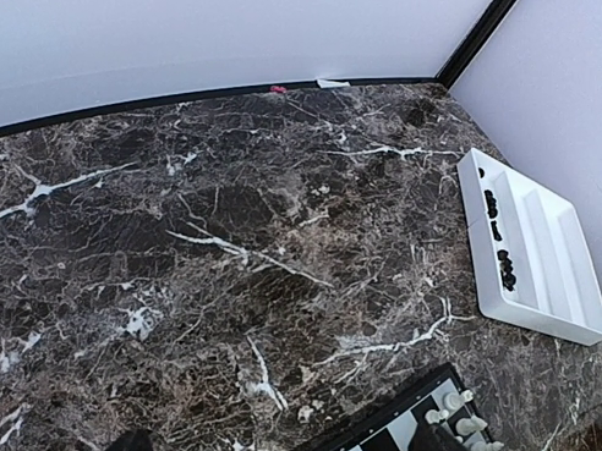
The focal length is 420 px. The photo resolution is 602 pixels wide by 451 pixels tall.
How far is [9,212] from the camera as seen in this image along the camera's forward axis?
32.2 cm

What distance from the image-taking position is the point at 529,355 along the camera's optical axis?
18.75 inches

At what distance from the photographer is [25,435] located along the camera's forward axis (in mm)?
234

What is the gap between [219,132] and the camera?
478 millimetres

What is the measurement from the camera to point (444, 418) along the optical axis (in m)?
0.359

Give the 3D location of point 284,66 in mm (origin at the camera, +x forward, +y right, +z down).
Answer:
(584, -22, -232)

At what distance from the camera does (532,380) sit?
17.92 inches

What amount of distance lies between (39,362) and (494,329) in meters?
0.489

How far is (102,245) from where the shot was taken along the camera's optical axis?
1.131 feet

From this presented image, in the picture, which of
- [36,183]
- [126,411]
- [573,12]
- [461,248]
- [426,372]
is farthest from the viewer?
[573,12]

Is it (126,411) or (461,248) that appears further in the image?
(461,248)

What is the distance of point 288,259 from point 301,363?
0.346 feet

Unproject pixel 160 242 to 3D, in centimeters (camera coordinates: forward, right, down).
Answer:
(37.1, -12.8, 1.6)

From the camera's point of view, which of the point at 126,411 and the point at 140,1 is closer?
the point at 126,411

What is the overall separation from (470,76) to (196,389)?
0.816m

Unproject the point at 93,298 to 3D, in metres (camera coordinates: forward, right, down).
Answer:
(0.316, -0.172, 0.061)

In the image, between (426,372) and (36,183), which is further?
(426,372)

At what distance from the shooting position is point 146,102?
0.461 meters

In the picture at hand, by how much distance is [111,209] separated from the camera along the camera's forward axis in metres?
0.368

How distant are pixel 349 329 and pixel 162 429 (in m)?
0.199

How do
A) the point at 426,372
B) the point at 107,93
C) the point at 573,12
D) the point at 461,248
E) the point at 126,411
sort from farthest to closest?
1. the point at 573,12
2. the point at 461,248
3. the point at 107,93
4. the point at 426,372
5. the point at 126,411

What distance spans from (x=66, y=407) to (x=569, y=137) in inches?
34.23

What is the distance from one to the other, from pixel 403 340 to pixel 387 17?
0.488 metres
